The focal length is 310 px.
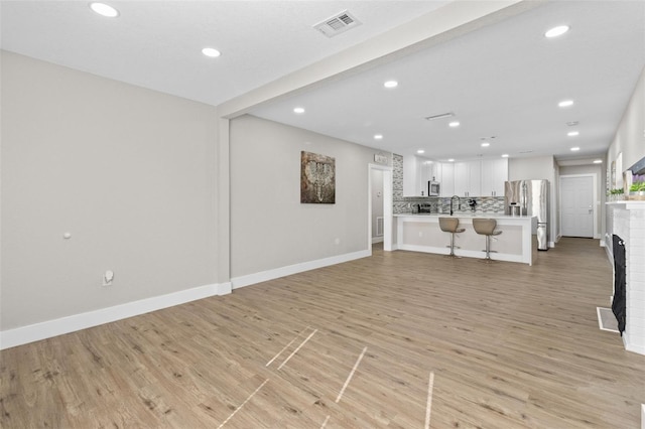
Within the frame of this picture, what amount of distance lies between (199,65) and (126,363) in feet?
8.91

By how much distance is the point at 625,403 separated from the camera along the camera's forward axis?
186 cm

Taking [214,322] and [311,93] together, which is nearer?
[214,322]

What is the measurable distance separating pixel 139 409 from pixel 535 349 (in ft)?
9.72

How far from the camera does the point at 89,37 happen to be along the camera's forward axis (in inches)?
98.8

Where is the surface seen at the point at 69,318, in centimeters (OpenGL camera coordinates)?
(-249, -103, -303)

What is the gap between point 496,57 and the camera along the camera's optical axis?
2.87 m

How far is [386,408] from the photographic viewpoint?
1843 millimetres

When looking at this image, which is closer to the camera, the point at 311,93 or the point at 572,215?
the point at 311,93

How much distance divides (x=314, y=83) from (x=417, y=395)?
2733mm

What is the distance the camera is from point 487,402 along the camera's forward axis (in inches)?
74.4

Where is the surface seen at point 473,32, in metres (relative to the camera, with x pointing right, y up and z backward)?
(1.20, 1.45, -2.45)

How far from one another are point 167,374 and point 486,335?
2713 millimetres

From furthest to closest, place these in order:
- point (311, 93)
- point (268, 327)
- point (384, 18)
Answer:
point (311, 93) → point (268, 327) → point (384, 18)

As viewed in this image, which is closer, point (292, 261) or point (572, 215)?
point (292, 261)

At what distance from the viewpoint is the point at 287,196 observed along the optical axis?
17.3 feet

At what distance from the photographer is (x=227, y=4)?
2096 mm

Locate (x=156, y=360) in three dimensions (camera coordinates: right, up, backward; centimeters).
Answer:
(-132, -116, -245)

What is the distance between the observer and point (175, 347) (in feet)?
8.73

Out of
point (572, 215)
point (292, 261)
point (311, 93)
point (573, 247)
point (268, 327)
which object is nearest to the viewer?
point (268, 327)

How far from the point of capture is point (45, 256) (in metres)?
2.92

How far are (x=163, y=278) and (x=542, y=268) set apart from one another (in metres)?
6.38

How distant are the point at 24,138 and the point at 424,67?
12.5 ft
